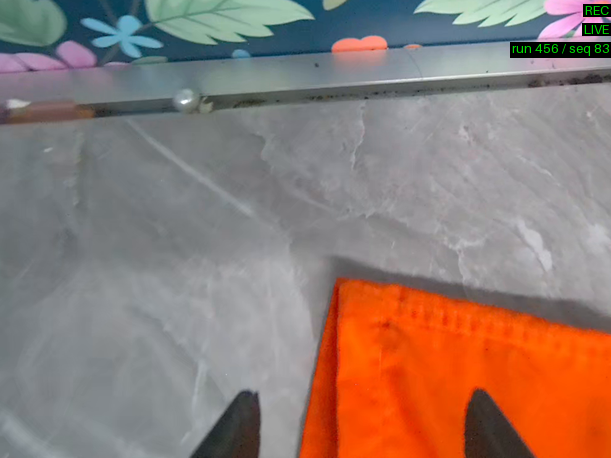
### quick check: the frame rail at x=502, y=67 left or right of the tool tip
Right.

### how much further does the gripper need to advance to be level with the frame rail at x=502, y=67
Approx. 17.7 cm.

